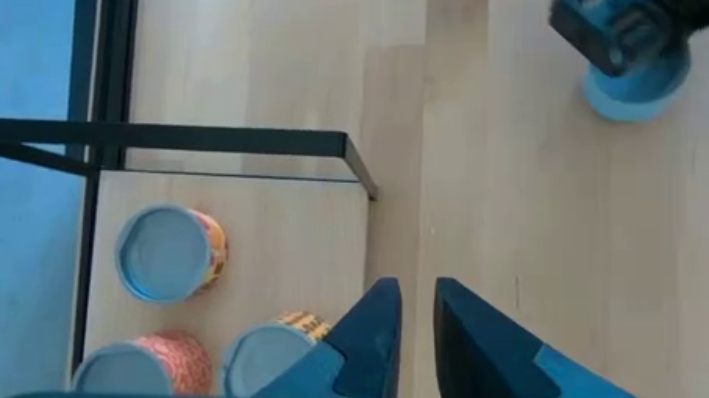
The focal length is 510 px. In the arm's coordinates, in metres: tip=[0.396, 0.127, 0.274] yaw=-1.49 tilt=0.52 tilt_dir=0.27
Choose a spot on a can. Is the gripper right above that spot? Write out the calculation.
Can: at (172, 238)
Where the gripper would land: (422, 296)
Error right in the picture ≈ -0.157 m
Error up in the picture ≈ 0.038 m
Picture right, in the arm's axes = (cos(yaw), sin(yaw)) = (cos(-1.49), sin(-1.49)) = (0.081, -0.997)
Picture up, in the arm's axes = (-sin(yaw), cos(yaw)) = (0.997, 0.081)
Move = error right × picture right + error up × picture up = -0.157 × (0.081, -0.997) + 0.038 × (0.997, 0.081) = (0.025, 0.160) m
Goal = tip + move = (0.396, 0.127) + (0.025, 0.160) = (0.421, 0.287) m
Distance to move = √(0.025² + 0.160²) = 0.162 m
Lined up (within 0.02 m)? 0.162 ≥ 0.02, so no
